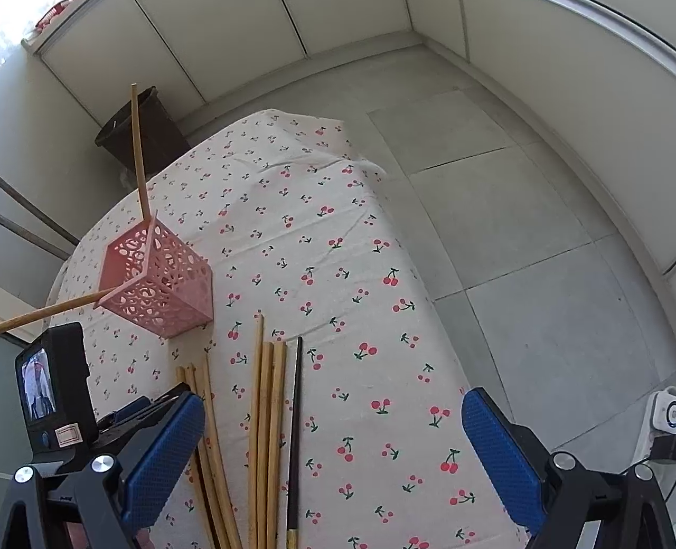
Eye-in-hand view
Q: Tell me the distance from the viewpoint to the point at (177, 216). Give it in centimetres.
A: 40.4 cm
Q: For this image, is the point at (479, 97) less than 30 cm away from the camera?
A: No
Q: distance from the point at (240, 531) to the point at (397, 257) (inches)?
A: 10.9 in
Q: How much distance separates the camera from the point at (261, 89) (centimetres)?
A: 106.8 cm
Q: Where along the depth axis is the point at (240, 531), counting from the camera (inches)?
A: 7.8 in
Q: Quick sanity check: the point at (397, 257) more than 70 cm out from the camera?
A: No
